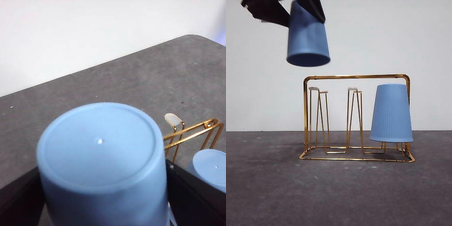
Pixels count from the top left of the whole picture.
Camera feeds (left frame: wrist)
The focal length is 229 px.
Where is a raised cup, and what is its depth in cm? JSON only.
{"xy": [101, 152], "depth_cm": 9.5}
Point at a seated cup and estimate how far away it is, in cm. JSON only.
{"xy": [216, 170], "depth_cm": 28.1}
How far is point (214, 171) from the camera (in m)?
0.280
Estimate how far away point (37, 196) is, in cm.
11.1
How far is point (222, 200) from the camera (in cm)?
8.6
